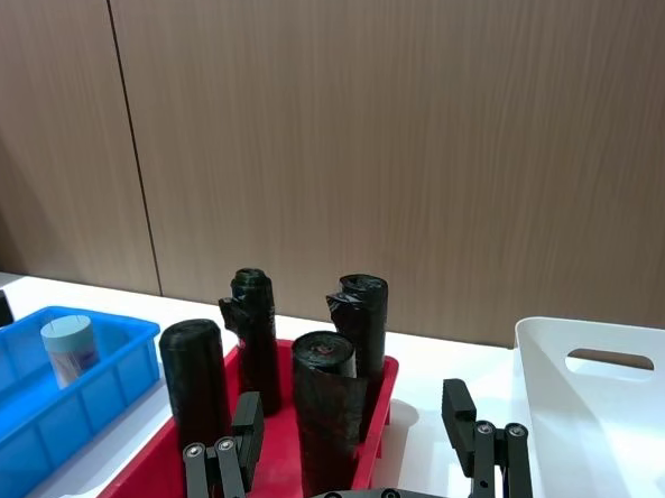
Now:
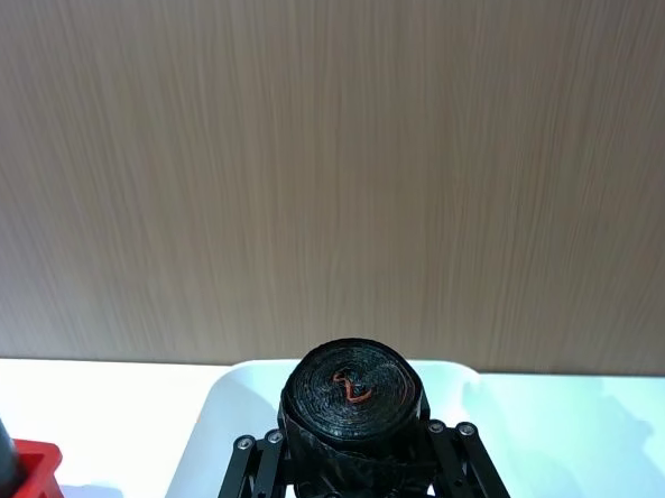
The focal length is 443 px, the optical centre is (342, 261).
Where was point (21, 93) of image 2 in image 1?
[367, 122]
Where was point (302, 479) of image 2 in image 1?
on the gripper
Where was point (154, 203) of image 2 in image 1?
[440, 203]
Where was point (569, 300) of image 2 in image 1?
out of view
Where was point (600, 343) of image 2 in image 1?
out of view
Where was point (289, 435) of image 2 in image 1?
on the gripper
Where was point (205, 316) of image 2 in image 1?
[455, 297]
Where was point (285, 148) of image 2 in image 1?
[555, 167]
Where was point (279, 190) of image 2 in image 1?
[543, 198]
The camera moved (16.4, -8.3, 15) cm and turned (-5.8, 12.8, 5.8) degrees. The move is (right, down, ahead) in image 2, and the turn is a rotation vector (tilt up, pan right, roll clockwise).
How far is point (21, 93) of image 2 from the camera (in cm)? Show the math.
In image 1: (367, 122)
Lens distortion: small
Corrected for the turn = (367, 122) rotated by (5.8, -12.8, -5.8) degrees = (249, 71)
Disparity in x = 249 - 21 = 228 px
Pixels from centre = 249 - 342 = -93 px
Depth = (focal length * move right - pixels from centre * move ahead) / disparity = (443 * 16.4 - (-93) * 15) / 228 = (7265.2 - (-1395)) / 228 = 8660.2 / 228 = 38.0 cm
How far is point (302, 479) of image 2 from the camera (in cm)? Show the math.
In image 1: it moves with the camera, so can't triangulate
Depth by eye: about 13.2 cm
